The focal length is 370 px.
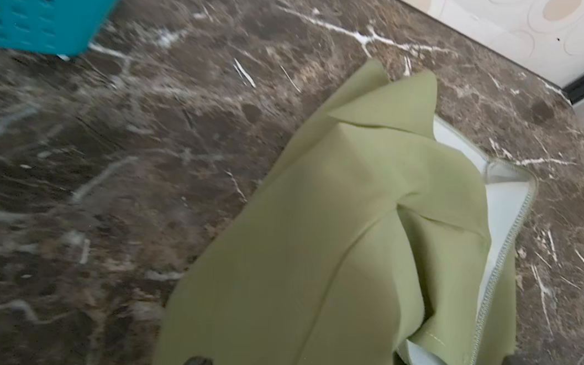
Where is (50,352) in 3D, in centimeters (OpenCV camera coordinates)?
(-11.2, 7.5, 20.0)

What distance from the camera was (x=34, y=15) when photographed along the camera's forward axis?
20.9 centimetres

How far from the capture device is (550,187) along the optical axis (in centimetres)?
47.0

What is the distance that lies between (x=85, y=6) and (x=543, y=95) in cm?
65.5

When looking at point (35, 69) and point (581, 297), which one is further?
point (581, 297)

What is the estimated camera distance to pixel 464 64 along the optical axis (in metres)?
0.489

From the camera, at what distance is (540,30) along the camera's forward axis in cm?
56.2

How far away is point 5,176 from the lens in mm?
220

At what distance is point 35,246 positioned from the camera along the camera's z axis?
214 millimetres

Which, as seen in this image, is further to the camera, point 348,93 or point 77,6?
point 348,93

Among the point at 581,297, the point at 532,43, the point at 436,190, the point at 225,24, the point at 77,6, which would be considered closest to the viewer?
the point at 77,6

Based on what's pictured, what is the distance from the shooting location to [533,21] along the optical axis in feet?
1.798

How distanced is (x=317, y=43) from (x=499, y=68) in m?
0.343

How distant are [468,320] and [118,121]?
0.280m

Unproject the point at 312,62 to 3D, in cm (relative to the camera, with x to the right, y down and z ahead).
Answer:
(2.2, -10.7, 35.4)

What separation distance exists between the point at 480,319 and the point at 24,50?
0.378 m

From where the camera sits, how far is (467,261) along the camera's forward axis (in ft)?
0.941
